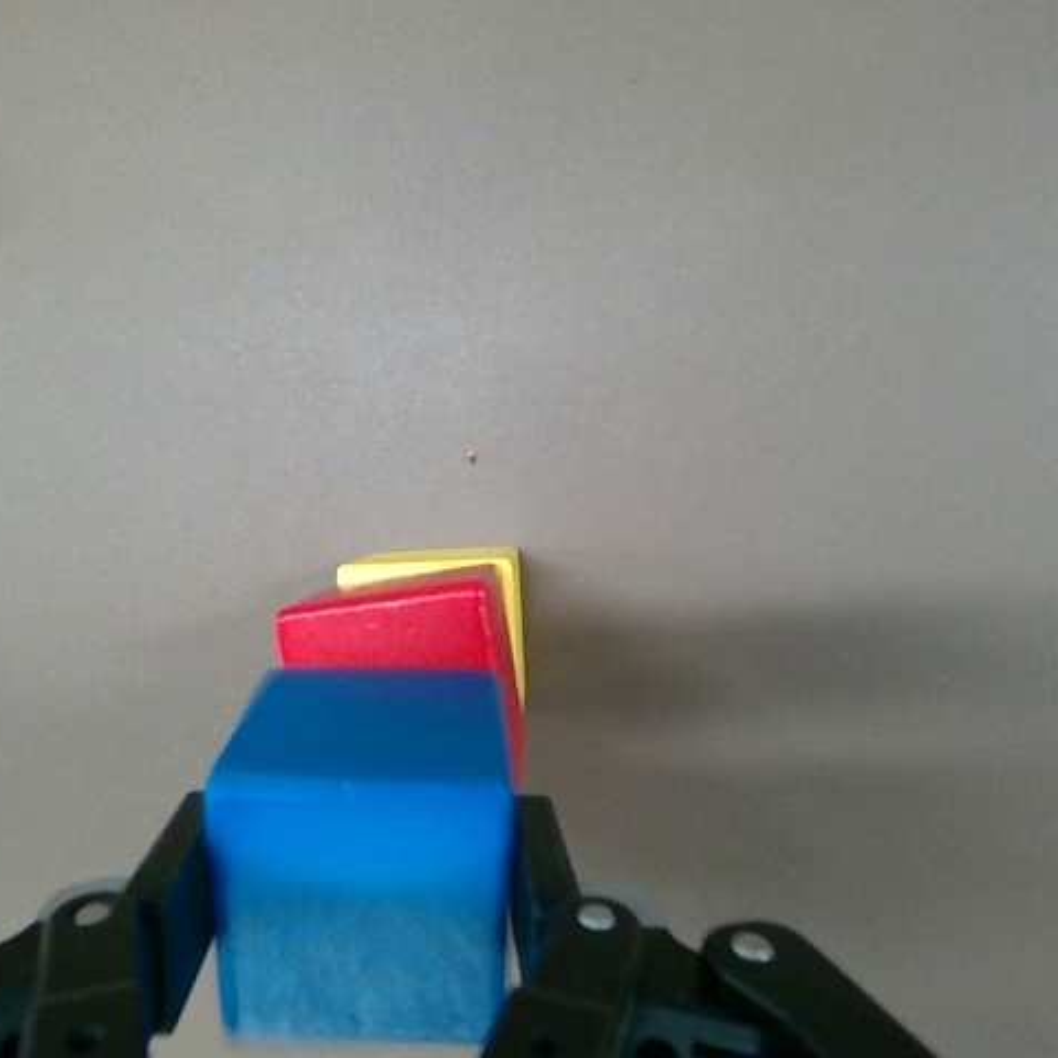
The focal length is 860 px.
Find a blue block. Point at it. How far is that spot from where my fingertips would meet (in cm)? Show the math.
Where the fingertips would meet: at (374, 843), depth ≈ 16.4 cm
Blue block: at (360, 794), depth ≈ 13.4 cm
Forward = object depth - fingertip depth = 13.4 - 16.4 = -3.0 cm
Right of the fingertips ≈ 0.0 cm
Down from the fingertips ≈ -1.9 cm
Straight-line distance = √(forward² + right² + down²) = √((-3.0)² + 0.0² + (-1.9)²) = 3.6 cm
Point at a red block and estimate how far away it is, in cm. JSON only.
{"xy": [437, 618], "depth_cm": 18.4}
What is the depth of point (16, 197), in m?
0.298
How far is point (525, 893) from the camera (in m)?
0.127
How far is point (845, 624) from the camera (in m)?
0.268
